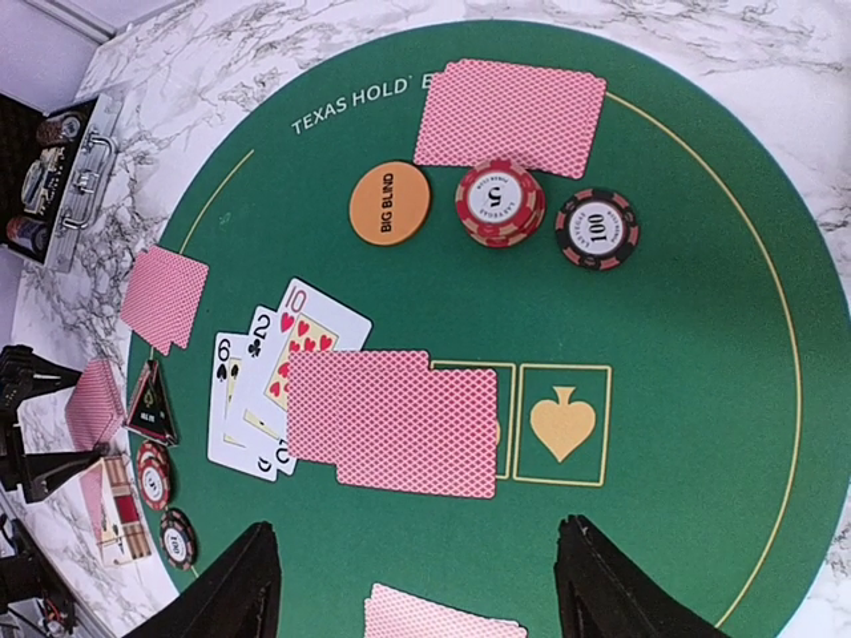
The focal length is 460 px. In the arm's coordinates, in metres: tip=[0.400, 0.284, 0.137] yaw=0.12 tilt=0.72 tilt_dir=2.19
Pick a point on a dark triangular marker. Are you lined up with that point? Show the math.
Dark triangular marker: at (149, 419)
Going straight down, the gripper lands at: (519, 464)
Gap right in the image ~ -0.270 m
Gap up in the image ~ 0.009 m
Image right, in the arm's axes = (cos(yaw), sin(yaw)) = (cos(0.12), sin(0.12)) = (0.993, 0.120)
Image up, in the arm's axes = (-sin(yaw), cos(yaw)) = (-0.120, 0.993)
Move = gap right * image right + gap up * image up = -0.270 * (0.993, 0.120) + 0.009 * (-0.120, 0.993) = (-0.269, -0.023) m
Target = tip + move = (0.400, 0.284) + (-0.269, -0.023) = (0.131, 0.261) m
Distance to move = sqrt((-0.269)**2 + (-0.023)**2) = 0.270 m
Lined up (within 0.02 m)? 0.270 >= 0.02, so no
